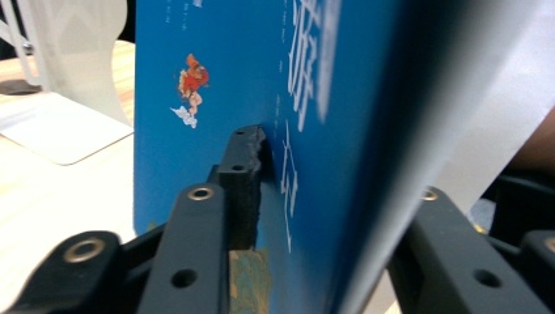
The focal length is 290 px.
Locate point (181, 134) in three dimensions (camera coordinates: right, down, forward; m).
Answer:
(-0.053, -0.013, 0.156)

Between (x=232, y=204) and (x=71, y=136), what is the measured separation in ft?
0.96

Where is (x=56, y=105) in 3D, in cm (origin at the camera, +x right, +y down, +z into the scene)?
(-26.0, -6.1, 33.2)

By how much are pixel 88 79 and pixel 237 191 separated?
1.106ft

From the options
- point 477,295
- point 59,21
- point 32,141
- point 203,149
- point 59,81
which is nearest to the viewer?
point 477,295

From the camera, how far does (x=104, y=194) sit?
0.797ft

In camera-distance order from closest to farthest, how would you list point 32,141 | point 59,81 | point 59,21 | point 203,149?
point 203,149, point 32,141, point 59,21, point 59,81

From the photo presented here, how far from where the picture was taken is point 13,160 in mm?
252

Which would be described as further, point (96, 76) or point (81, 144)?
point (96, 76)

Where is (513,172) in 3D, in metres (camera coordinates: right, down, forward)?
(0.292, 0.018, 0.348)

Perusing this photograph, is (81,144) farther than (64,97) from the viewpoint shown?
No

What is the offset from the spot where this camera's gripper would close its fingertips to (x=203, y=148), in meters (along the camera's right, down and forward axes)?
(-0.043, 0.000, 0.038)

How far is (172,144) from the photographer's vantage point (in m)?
0.16

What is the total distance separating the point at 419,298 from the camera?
60 mm

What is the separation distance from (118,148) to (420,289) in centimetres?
30.8

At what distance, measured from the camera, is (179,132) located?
157mm

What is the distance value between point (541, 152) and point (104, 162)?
1.527 feet

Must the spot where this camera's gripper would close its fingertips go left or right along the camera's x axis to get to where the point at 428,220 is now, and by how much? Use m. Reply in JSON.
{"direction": "right", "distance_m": 0.031}

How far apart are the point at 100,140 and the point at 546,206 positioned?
519 mm

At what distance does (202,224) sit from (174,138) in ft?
0.35

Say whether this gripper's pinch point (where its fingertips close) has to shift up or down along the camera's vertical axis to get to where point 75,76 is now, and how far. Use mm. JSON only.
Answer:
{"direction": "up", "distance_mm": 90}

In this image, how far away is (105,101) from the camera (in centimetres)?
33.1

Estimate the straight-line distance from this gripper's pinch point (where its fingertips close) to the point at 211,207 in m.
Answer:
0.05

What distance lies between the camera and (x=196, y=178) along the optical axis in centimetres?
14.9

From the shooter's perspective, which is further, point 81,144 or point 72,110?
point 72,110

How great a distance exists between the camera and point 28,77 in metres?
0.34

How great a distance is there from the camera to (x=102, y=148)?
0.951 ft
